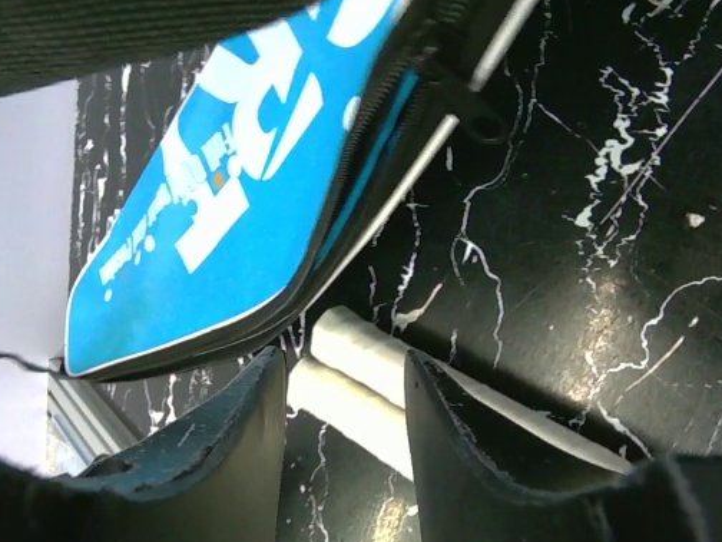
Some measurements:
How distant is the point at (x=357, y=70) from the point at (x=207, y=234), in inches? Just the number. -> 6.1
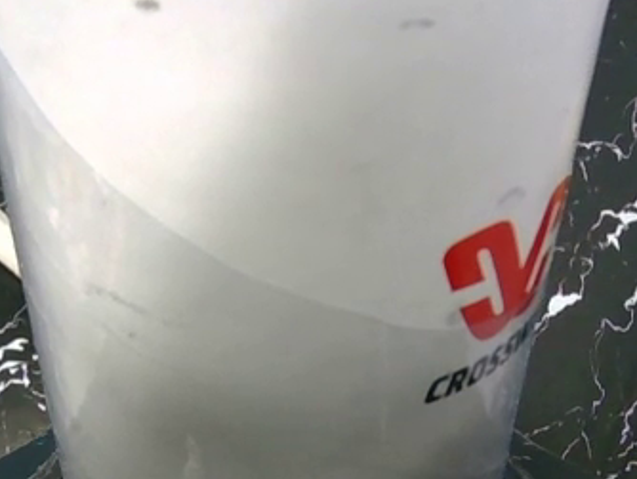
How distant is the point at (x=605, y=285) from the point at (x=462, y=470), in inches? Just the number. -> 19.3
